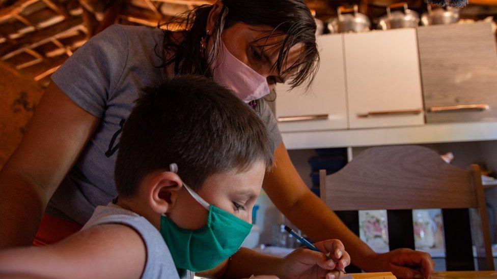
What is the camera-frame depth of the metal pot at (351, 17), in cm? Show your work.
Edges: (327, 24), (370, 22)
Real span parallel to the image plane ≈ 30.0 cm
Apparent span = √((370 − 327)² + (24 − 22)²) = 43 px
Focal length ≈ 420 px
Distance = focal length × real span / apparent span = 420 × 30.0 / 43 = 293.0 cm
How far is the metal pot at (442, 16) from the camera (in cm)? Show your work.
Edges: (421, 16), (459, 16)
Real span parallel to the image plane ≈ 25.7 cm
Apparent span = 459 − 421 = 38 px
Distance = focal length × real span / apparent span = 420 × 25.7 / 38 = 284.1 cm
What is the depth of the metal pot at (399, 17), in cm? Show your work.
Edges: (378, 20), (419, 17)
Real span parallel to the image plane ≈ 27.9 cm
Apparent span = √((419 − 378)² + (20 − 17)²) = 41 px
Distance = focal length × real span / apparent span = 420 × 27.9 / 41 = 285.8 cm
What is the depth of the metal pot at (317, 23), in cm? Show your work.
Edges: (313, 9), (319, 35)
Real span parallel to the image plane ≈ 18.4 cm
Apparent span = √((319 − 313)² + (35 − 9)²) = 27 px
Distance = focal length × real span / apparent span = 420 × 18.4 / 27 = 286.2 cm
